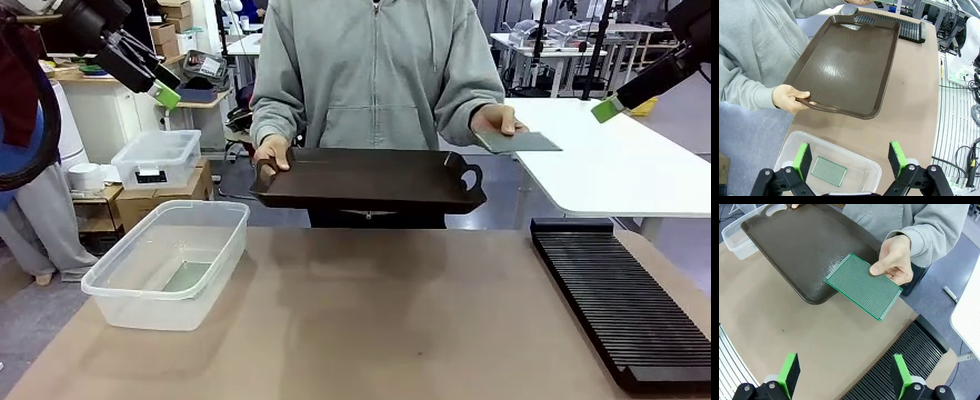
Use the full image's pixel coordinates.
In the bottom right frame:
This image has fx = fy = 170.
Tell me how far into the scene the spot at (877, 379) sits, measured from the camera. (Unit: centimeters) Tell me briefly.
The spot at (877, 379) sits 51.2 centimeters from the camera.

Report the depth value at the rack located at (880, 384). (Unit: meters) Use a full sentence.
The camera is separated from the rack located at (880, 384) by 0.502 meters.

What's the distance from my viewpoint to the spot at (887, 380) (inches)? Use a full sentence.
Relative to the camera, the spot at (887, 380) sits at a depth of 20.1 inches.

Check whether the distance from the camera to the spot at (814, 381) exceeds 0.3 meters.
yes

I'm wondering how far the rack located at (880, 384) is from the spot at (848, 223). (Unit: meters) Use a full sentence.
A string stretched from the spot at (848, 223) to the rack located at (880, 384) would measure 0.525 meters.

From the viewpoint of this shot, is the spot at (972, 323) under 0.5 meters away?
no

